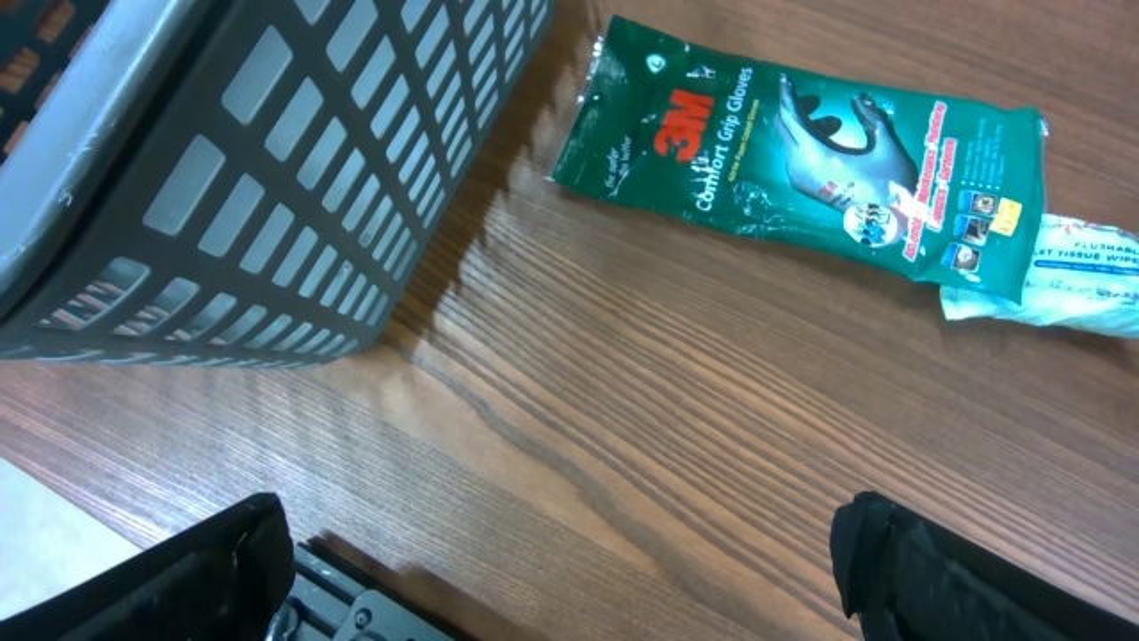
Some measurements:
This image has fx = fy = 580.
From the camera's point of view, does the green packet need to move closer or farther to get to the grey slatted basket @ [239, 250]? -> closer
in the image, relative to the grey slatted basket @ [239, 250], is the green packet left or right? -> right
